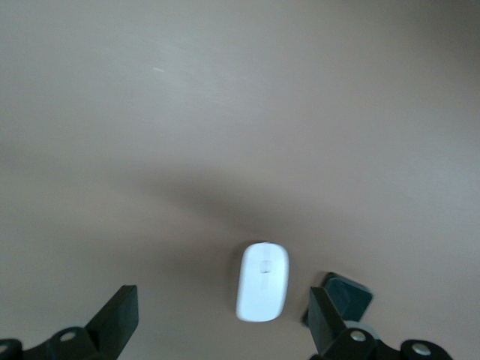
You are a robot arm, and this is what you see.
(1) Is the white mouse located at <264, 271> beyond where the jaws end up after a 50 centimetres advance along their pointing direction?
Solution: No
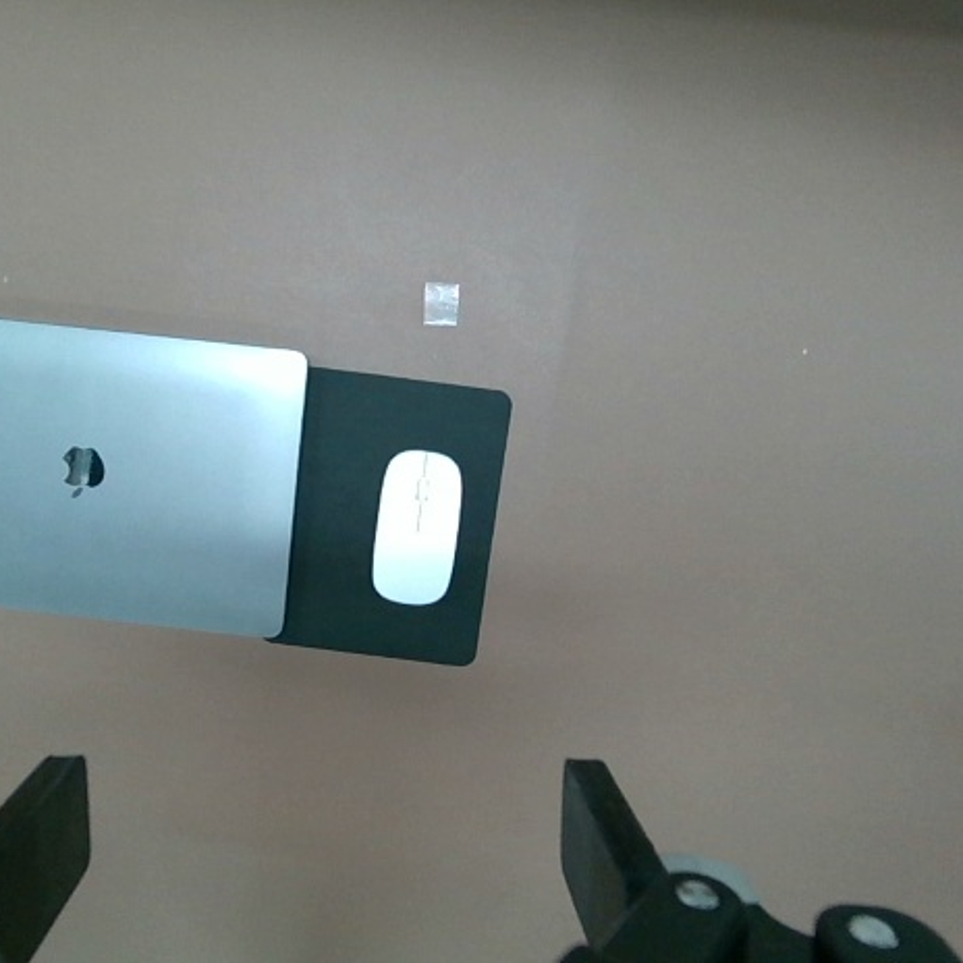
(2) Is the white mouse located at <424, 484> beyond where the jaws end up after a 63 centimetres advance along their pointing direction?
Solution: No
